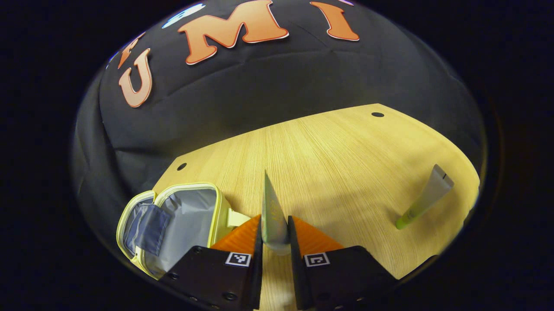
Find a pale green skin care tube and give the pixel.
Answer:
(272, 214)

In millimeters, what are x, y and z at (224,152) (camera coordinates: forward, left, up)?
(503, 196, 24)

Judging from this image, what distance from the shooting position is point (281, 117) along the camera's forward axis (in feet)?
1.788

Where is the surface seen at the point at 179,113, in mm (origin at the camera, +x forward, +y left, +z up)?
(469, 423, 221)

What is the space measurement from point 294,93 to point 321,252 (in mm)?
536

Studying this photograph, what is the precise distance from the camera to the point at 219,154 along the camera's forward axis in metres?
0.503

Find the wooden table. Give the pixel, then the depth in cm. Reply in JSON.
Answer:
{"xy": [329, 155], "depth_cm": 31.7}

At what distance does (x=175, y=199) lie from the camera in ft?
0.921

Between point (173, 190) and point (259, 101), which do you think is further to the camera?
point (259, 101)

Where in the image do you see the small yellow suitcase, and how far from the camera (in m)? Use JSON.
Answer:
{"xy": [173, 224], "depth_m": 0.237}

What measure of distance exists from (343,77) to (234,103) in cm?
45.5

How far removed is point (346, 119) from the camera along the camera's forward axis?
0.444m

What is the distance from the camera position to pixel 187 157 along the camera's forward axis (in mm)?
593

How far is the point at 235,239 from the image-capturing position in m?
0.089

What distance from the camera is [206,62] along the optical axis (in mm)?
339

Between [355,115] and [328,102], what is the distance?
128mm

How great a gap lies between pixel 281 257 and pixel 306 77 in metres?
0.585

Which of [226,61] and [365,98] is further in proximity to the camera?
[365,98]

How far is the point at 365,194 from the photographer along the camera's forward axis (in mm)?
199

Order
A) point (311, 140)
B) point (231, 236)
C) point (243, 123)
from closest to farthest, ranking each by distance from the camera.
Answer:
point (231, 236)
point (311, 140)
point (243, 123)
